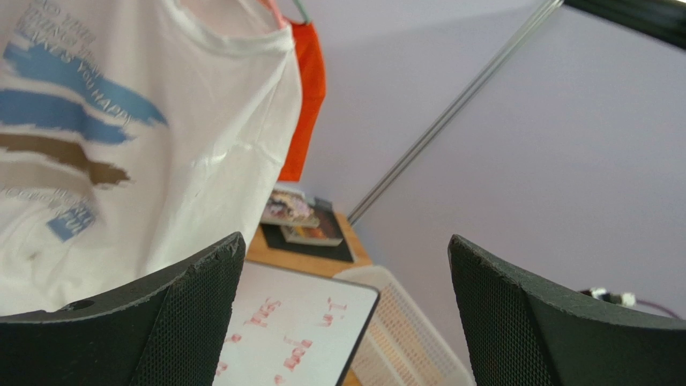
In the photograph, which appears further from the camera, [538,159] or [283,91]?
[538,159]

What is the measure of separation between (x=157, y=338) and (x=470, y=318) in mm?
97

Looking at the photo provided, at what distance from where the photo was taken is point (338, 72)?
0.869 metres

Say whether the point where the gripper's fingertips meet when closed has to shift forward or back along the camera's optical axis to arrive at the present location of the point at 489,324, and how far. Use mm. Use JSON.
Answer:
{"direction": "back", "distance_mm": 43}

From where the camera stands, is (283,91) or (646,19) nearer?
(283,91)

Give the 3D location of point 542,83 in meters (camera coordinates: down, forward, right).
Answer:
(-0.318, 0.970, 0.547)

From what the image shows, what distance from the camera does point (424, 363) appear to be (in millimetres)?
833

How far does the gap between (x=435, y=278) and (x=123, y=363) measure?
3.405 feet

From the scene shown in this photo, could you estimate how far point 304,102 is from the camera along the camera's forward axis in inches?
24.50

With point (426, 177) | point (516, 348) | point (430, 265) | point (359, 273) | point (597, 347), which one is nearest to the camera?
point (597, 347)

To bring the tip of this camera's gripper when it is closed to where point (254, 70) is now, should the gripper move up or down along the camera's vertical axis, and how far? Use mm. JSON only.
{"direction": "up", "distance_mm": 161}

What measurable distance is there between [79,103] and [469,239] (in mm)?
923

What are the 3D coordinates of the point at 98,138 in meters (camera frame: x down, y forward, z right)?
(-0.069, 0.413, -0.299)

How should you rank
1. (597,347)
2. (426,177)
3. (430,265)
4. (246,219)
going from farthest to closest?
(426,177) → (430,265) → (246,219) → (597,347)

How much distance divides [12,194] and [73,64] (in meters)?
0.179

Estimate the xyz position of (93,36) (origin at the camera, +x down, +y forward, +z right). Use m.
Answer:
(-0.177, 0.382, -0.283)

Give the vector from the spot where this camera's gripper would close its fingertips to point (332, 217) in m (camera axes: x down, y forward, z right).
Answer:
(0.050, 0.968, -0.050)

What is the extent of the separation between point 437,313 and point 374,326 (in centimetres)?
22.9

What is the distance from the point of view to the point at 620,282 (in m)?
0.754

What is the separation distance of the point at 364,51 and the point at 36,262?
2.468 feet

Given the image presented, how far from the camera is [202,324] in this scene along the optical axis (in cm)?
10.5

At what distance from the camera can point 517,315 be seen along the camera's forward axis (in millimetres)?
89

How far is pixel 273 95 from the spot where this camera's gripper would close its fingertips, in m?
0.308

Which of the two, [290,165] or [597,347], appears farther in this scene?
[290,165]

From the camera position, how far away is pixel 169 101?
0.406 metres

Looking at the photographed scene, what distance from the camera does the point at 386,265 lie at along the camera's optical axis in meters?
1.163

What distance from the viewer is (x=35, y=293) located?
16.17 inches
